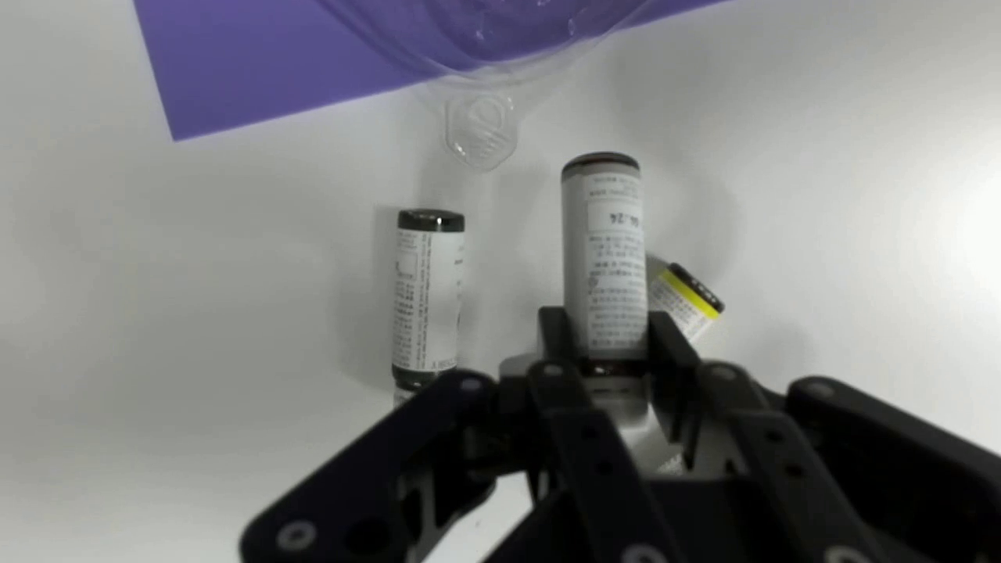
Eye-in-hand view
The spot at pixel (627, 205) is 4.9 cm above the tabletop.
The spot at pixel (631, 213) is 4.9 cm above the tabletop.
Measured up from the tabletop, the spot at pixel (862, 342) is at 0.0 cm.
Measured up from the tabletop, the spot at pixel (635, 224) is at 4.9 cm.
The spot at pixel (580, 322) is 5.7 cm above the tabletop.
